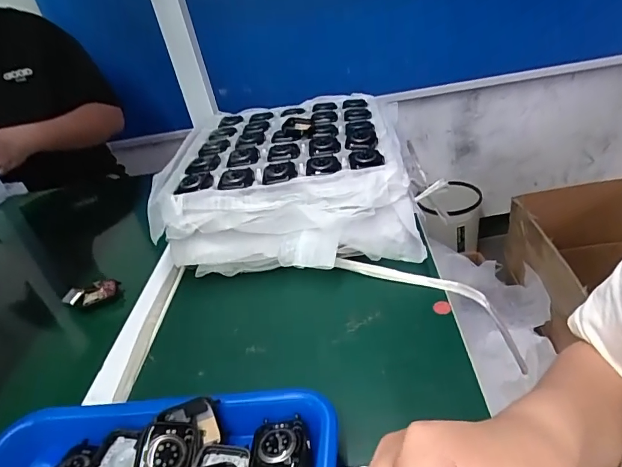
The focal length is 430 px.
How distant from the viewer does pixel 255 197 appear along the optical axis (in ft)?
1.520

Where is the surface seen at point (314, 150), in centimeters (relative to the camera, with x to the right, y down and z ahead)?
(0.4, -9.5, 50.1)

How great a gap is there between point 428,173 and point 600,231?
1.502ft

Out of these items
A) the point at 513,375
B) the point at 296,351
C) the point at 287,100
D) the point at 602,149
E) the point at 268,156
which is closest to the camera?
the point at 296,351

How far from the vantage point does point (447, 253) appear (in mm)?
987

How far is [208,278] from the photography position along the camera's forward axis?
494mm

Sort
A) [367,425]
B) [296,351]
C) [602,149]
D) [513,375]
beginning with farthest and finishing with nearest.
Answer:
[602,149] > [513,375] > [296,351] > [367,425]

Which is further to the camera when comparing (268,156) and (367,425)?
(268,156)

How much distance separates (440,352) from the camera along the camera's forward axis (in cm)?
36.4

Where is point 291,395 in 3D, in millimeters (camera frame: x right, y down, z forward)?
(-13, 113, 307)

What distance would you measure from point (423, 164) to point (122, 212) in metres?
0.811

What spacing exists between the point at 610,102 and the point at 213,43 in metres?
1.073

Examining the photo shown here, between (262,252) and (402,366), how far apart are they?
185 millimetres

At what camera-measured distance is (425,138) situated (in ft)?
3.718

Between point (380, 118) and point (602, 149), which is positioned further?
point (602, 149)

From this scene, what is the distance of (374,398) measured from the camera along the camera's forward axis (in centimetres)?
33.8

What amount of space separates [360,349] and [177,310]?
205 mm

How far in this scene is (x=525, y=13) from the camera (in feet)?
2.291

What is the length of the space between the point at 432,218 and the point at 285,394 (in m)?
0.892

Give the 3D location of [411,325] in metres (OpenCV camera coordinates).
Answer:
(0.093, 0.085, 0.393)

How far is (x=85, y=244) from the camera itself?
45.19 inches

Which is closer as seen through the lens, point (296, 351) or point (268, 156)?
point (296, 351)

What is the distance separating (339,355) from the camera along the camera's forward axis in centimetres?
37.5
